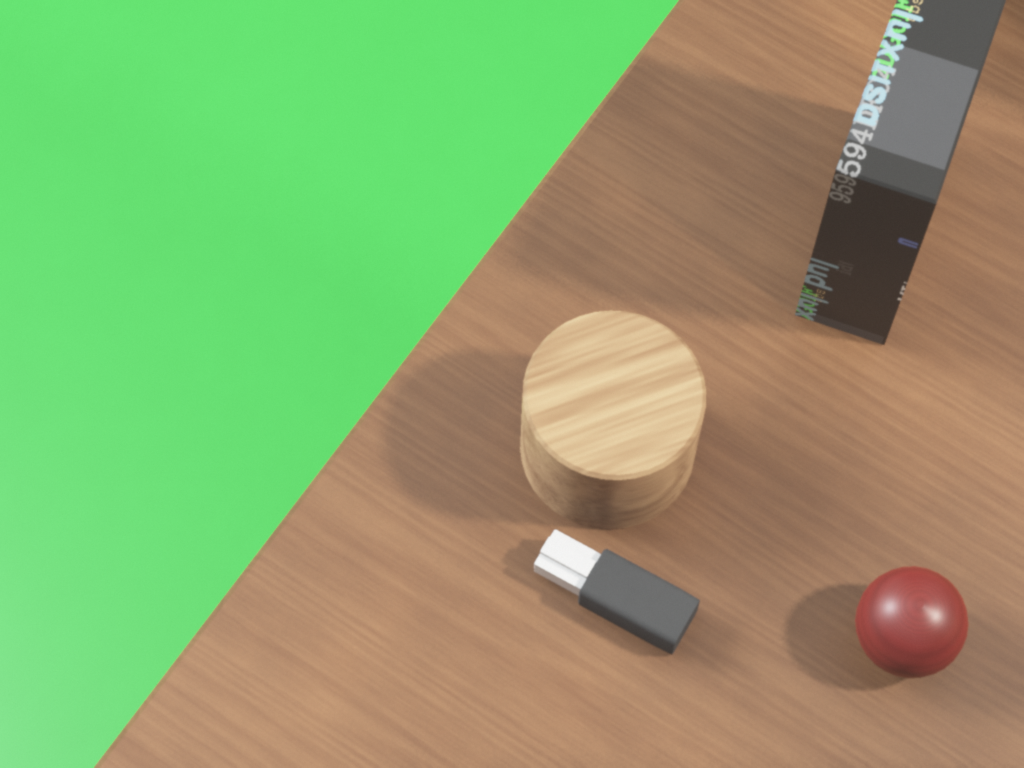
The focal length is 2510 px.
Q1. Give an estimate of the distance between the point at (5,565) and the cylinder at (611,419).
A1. 1.07 m

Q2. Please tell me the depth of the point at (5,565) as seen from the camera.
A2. 1.68 m

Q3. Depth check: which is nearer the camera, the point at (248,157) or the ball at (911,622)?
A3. the ball at (911,622)

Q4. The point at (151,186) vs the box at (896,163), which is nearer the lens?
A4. the box at (896,163)

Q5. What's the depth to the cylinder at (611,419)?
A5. 0.68 m

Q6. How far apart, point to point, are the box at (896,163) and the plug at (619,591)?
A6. 0.14 m

